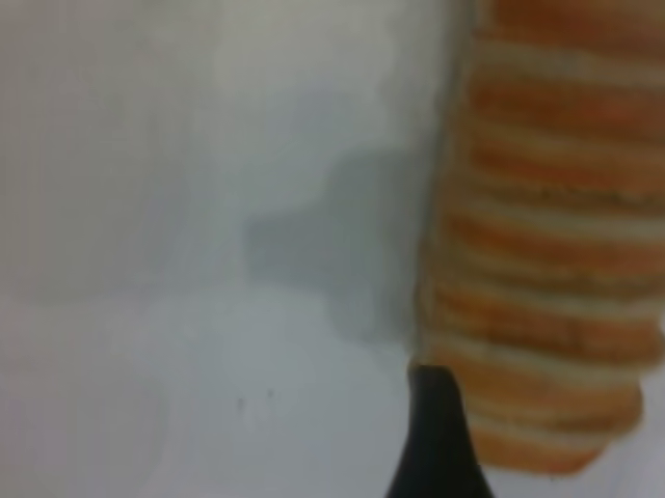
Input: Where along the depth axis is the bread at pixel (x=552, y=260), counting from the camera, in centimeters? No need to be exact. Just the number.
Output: 14
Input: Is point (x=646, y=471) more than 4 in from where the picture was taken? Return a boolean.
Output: true
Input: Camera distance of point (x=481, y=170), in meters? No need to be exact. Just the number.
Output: 0.14
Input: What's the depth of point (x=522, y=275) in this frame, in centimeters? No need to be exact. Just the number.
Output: 14
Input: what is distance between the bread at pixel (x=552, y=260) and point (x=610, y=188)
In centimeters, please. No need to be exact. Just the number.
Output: 2
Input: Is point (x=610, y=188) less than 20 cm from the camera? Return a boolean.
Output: true
